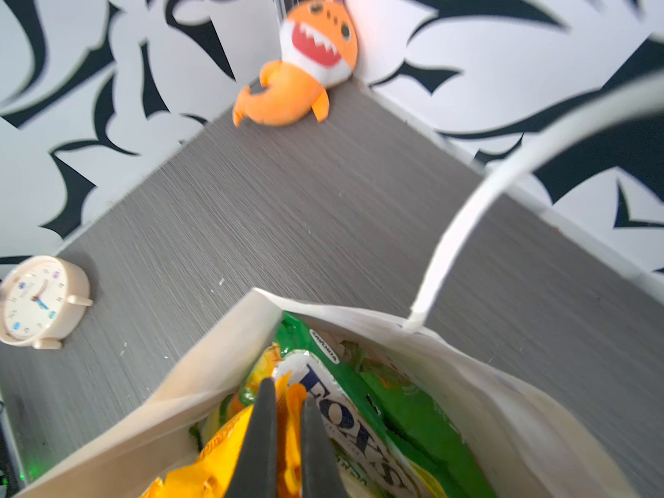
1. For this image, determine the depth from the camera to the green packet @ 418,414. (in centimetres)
18
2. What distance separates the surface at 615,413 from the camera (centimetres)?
32
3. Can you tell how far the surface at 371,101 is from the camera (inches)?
19
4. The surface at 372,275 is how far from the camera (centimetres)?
38
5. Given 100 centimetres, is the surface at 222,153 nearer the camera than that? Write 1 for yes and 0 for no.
1
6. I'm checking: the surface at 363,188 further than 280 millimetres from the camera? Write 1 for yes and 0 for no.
1
